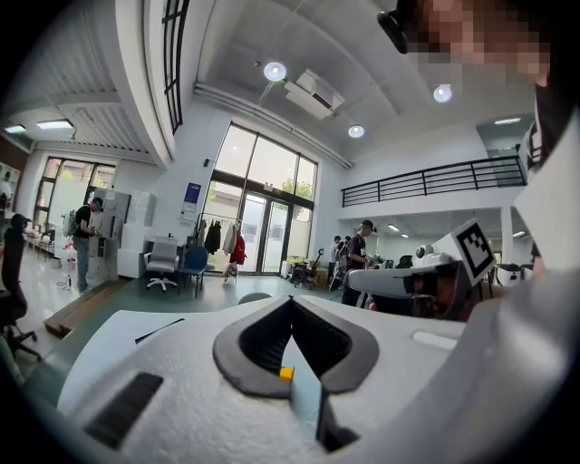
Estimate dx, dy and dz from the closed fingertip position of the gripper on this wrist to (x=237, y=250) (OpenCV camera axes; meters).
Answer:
(-1.222, 0.456, 2.960)

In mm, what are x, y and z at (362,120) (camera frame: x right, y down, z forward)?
(2576, -3858, 3810)

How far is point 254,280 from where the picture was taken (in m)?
3.534

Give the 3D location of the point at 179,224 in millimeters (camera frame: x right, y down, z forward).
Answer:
(-2429, -100, 2560)

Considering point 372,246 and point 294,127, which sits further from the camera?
point 372,246

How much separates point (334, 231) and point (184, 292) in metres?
4.968

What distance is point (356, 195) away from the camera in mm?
4961

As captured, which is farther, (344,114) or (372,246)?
(372,246)

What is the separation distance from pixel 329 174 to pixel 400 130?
3.162 meters

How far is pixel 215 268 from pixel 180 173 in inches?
97.53

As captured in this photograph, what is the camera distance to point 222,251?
3359 mm

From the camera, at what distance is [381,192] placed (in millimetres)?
4131

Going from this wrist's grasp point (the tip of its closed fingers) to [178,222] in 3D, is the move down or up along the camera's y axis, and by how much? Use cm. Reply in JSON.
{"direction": "up", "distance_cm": 19.3}

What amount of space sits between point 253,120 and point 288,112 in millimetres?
1257

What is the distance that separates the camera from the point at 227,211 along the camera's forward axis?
11.256 ft

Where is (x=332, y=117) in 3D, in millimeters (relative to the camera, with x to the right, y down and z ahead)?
(1498, -3957, 3958)

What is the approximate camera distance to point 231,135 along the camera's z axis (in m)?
3.434

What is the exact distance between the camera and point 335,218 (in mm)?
5259

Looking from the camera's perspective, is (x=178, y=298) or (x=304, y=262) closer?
(x=178, y=298)

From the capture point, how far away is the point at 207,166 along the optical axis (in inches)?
114.28

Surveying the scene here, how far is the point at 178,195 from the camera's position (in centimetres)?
253.2

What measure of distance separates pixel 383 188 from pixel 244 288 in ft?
16.956

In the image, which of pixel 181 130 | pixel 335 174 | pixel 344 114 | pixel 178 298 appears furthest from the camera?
pixel 335 174

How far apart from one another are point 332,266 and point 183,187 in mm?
4467

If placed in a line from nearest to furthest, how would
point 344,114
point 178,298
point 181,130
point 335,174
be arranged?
1. point 178,298
2. point 181,130
3. point 344,114
4. point 335,174

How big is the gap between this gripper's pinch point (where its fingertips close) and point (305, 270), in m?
3.901

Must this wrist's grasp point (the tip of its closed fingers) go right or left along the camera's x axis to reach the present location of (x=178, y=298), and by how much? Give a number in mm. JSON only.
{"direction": "left", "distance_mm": 1743}
